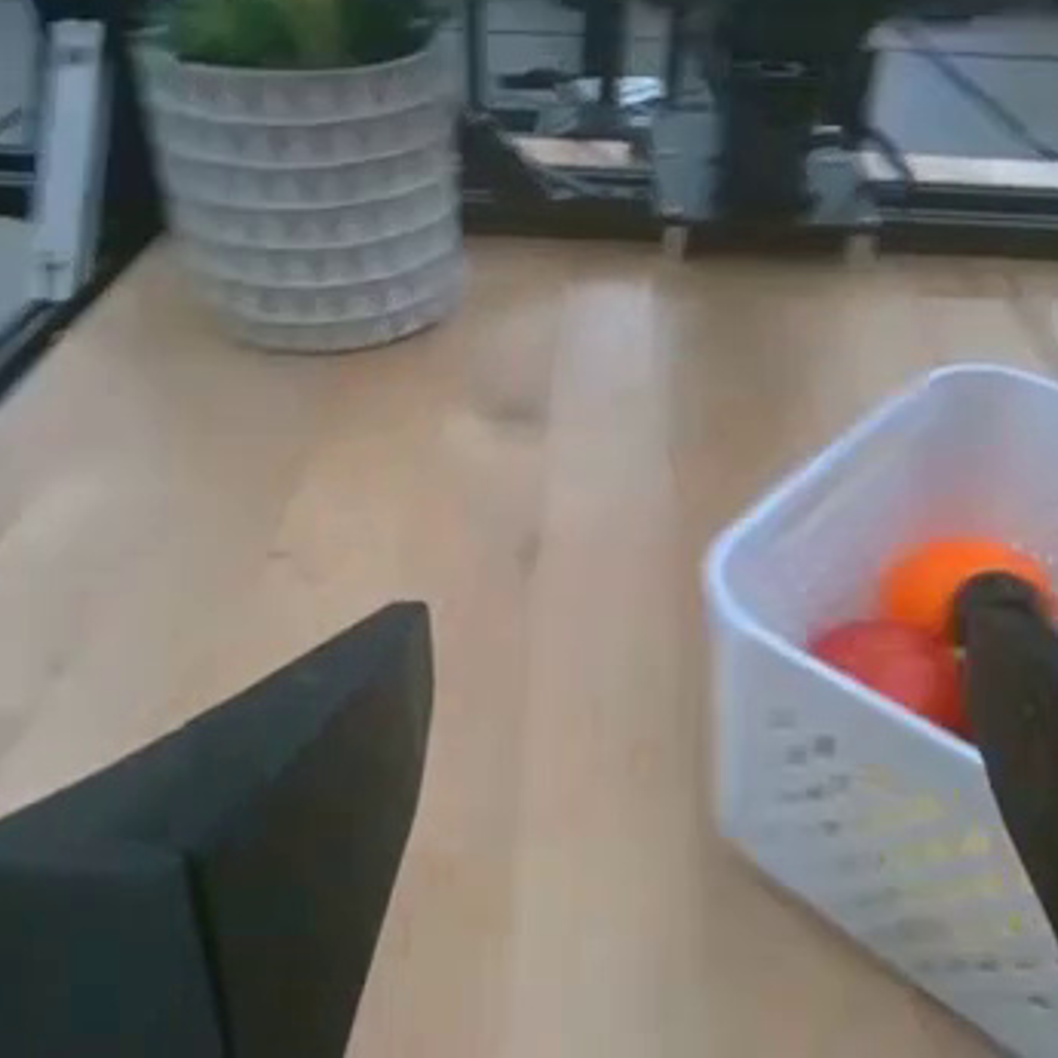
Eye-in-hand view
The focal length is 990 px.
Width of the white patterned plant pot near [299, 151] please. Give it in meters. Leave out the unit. 0.128
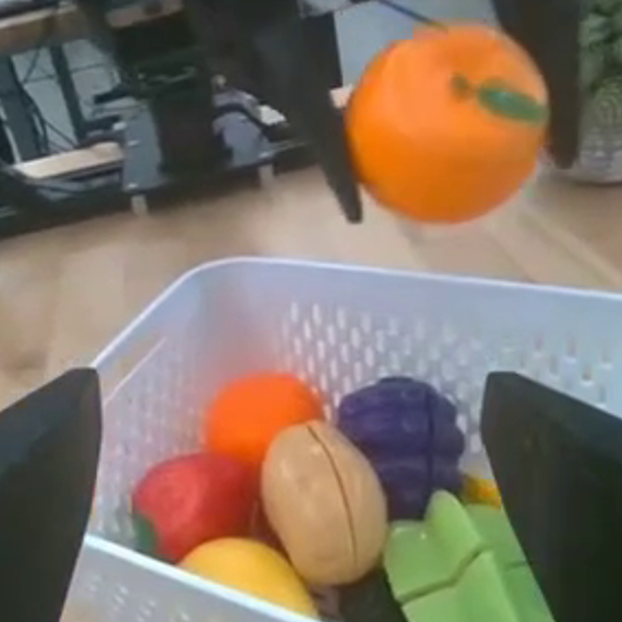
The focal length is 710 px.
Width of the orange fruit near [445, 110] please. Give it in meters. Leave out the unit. 0.050
